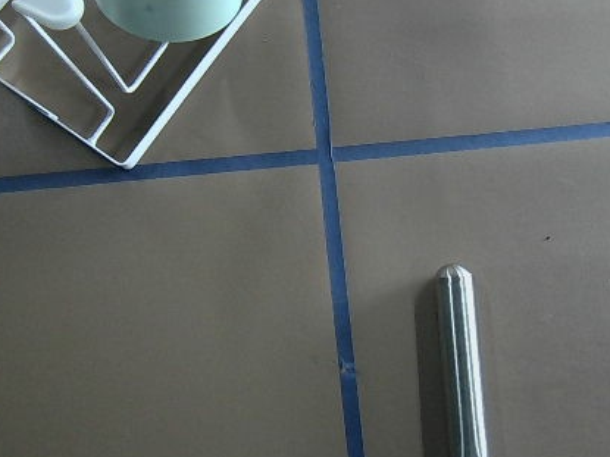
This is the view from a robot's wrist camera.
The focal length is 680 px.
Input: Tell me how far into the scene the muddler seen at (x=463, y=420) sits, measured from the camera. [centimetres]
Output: Roughly 39.9 centimetres
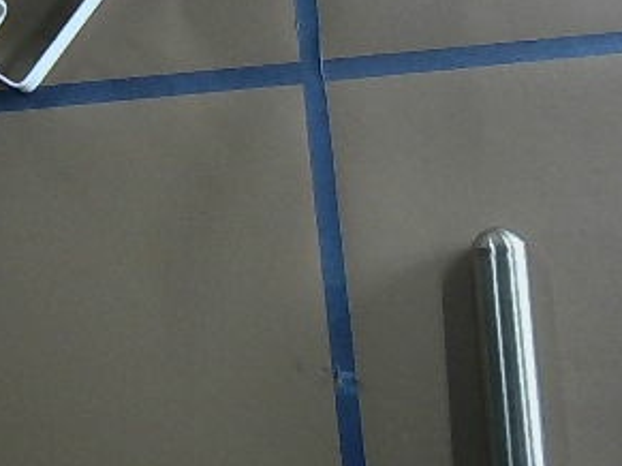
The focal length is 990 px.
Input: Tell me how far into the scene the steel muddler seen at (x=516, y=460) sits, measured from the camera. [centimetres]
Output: Roughly 40.9 centimetres
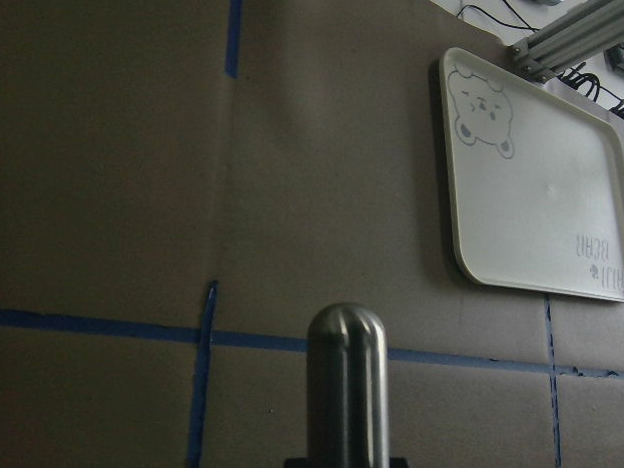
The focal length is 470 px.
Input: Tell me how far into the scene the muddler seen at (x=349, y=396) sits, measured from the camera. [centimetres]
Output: Roughly 12.0 centimetres
